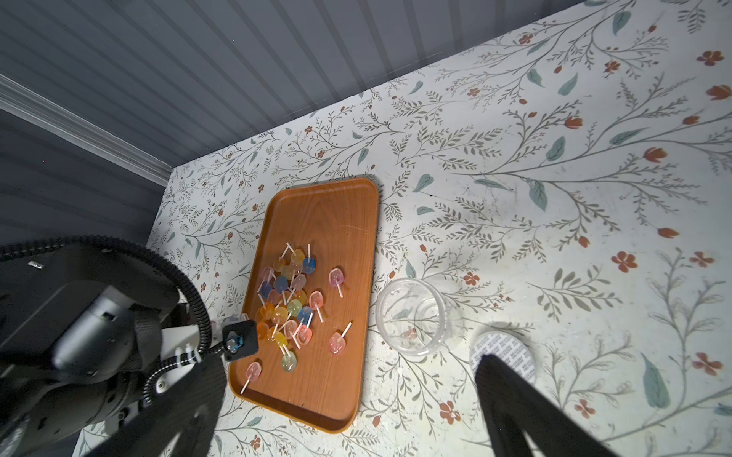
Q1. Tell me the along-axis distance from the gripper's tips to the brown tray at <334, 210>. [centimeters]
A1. 30.4 cm.

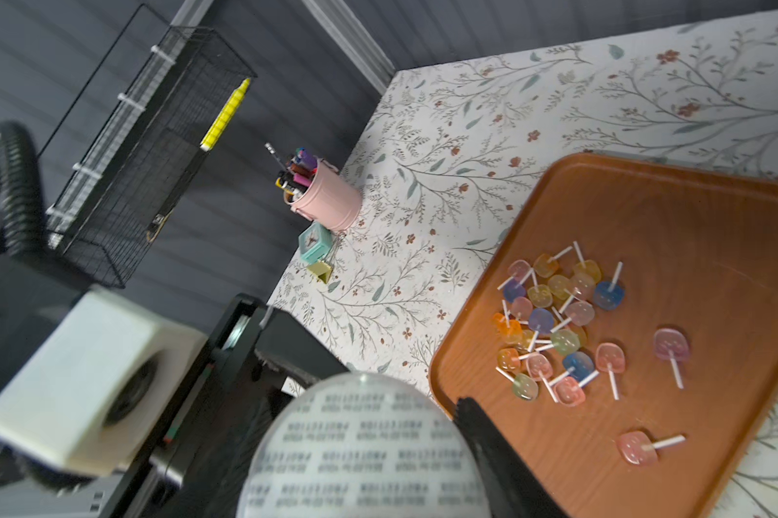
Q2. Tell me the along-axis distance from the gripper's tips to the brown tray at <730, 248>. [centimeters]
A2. 16.4 cm.

